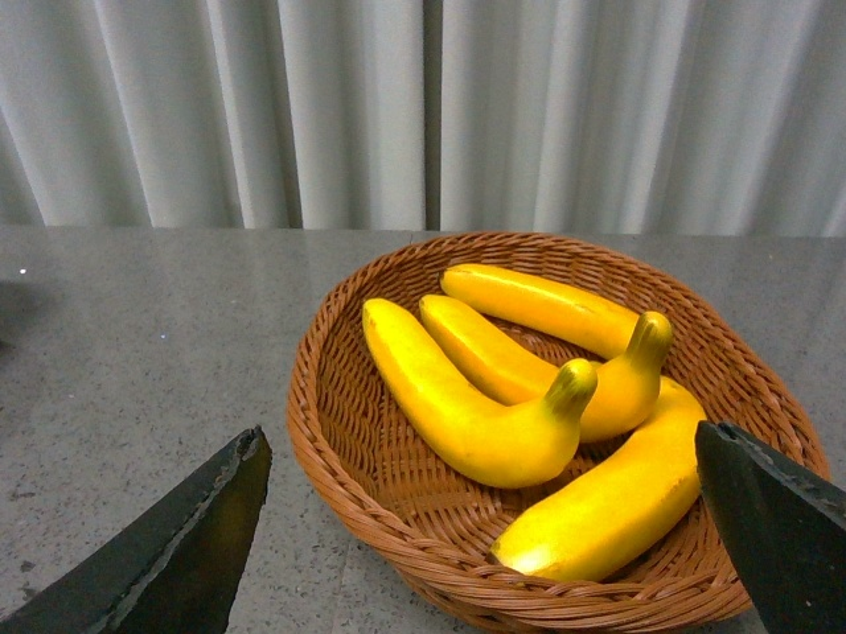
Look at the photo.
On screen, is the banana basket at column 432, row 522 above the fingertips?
No.
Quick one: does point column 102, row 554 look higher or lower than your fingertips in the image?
Point column 102, row 554 is lower in the image.
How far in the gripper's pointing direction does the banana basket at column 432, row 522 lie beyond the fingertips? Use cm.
The banana basket at column 432, row 522: 10.3 centimetres.
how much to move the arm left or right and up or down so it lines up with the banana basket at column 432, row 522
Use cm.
The move is 0.4 centimetres to the left and 15.0 centimetres down.
